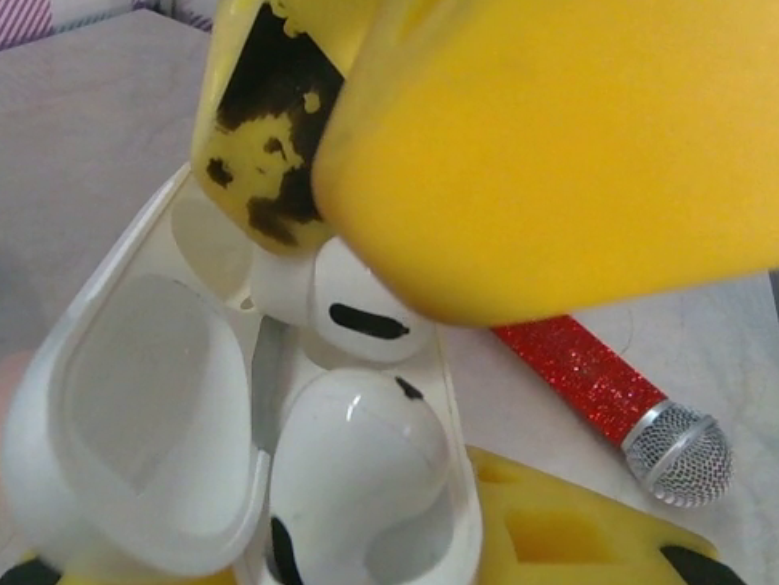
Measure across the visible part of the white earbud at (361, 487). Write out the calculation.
Actual size ~ 1.3 cm
Edges: (275, 464), (430, 506)
Size in pixels = sqrt((430 - 275)**2 + (506 - 464)**2) = 161 px
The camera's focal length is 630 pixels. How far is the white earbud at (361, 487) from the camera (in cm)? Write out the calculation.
Depth = focal length * actual size / size in pixels = 630 * 1.3 / 161 = 5.1 cm
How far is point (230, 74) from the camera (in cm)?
6.1
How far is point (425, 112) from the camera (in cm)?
3.2
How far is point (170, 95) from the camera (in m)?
0.577
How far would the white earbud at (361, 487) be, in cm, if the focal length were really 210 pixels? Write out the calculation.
Depth = focal length * actual size / size in pixels = 210 * 1.3 / 161 = 1.7 cm
